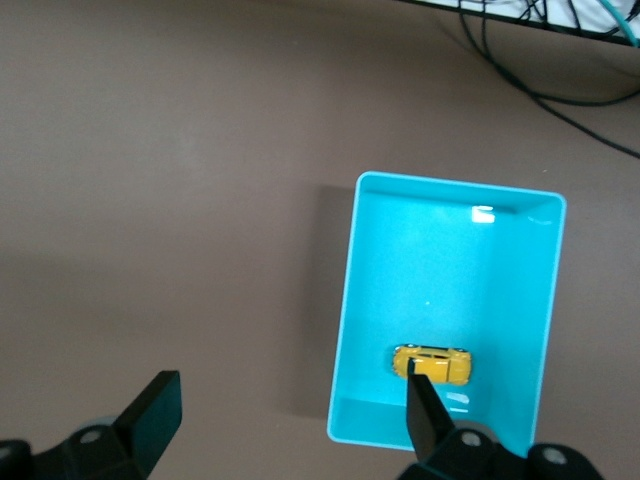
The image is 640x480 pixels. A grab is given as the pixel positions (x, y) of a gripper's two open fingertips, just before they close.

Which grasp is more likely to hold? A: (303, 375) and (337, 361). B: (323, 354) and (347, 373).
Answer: B

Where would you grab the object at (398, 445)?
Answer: [[321, 378], [348, 369]]

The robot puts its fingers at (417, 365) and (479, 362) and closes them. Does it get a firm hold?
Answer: No

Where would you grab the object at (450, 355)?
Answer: [[429, 387], [433, 337]]

